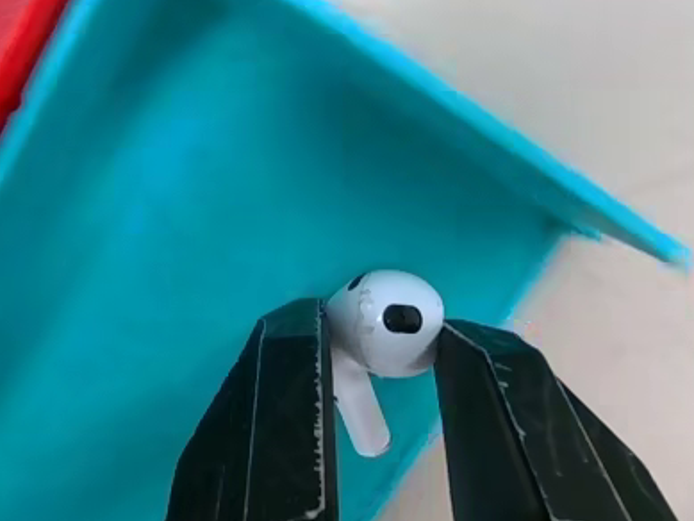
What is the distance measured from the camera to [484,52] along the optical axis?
119mm

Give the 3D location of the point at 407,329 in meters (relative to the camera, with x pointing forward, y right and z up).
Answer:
(0.100, 0.009, -0.010)

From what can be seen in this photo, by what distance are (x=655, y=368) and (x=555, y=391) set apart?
0.230ft

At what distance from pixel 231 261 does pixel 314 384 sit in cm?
4.5

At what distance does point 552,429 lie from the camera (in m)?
0.071

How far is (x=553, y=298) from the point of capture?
12.8cm

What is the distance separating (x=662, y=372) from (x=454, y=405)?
69mm

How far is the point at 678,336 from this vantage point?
0.442ft

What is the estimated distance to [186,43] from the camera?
0.104 metres

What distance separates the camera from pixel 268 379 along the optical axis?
0.248ft

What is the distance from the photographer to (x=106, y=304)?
11.3 cm

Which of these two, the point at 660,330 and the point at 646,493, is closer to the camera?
the point at 646,493

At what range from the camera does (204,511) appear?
0.062 meters

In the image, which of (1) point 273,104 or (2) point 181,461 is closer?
(2) point 181,461

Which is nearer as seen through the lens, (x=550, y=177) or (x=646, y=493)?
(x=646, y=493)

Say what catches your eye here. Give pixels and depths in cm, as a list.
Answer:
- earbuds [384,329]: 9.9 cm

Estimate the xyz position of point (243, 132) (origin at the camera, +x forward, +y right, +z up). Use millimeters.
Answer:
(111, -16, 20)

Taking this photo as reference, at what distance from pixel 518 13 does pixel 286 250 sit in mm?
56
